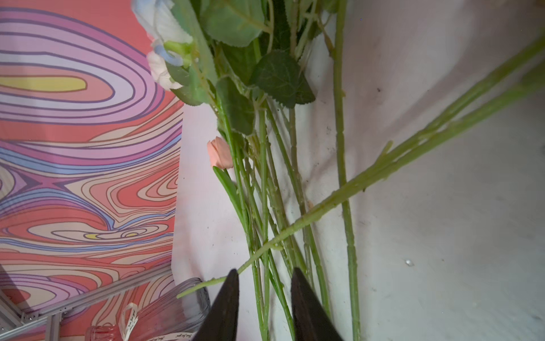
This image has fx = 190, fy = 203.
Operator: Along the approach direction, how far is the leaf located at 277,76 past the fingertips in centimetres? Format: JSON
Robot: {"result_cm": 7.0}
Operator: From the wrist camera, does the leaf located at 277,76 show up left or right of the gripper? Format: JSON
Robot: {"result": "right"}
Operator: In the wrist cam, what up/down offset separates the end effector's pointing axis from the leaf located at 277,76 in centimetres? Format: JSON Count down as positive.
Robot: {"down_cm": -8.3}
